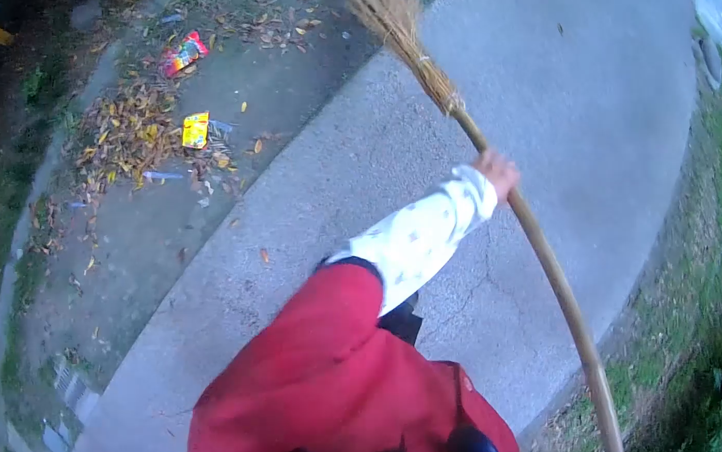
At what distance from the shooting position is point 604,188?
1.402 m

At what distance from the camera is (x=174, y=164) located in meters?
1.261

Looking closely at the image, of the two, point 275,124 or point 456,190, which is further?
point 275,124

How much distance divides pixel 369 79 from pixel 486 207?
1063 mm

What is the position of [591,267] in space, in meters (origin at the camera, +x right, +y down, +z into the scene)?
(1.287, 0.243, 1.415)

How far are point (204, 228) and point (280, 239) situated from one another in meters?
0.376

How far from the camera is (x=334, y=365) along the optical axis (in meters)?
0.224

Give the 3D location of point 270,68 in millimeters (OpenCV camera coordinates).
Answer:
(-397, -710, 1270)

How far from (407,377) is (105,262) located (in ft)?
5.875

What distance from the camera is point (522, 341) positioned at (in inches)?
54.48

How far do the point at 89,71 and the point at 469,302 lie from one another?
2329mm

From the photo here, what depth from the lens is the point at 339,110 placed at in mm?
1309

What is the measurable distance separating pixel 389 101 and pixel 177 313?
137.5cm

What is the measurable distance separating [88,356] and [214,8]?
2.226 meters

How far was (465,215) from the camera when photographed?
0.436 metres

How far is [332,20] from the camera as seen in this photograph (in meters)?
1.264

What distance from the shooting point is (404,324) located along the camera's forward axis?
1.354m

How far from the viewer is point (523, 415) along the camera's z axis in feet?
4.591

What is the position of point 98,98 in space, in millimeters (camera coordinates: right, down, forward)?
(-1383, -672, 1152)

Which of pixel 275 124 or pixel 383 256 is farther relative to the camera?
pixel 275 124

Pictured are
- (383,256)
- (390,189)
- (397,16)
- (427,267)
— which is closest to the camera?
(383,256)

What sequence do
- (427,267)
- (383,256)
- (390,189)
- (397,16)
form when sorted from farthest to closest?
(390,189) → (397,16) → (427,267) → (383,256)

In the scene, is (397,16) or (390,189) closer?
(397,16)
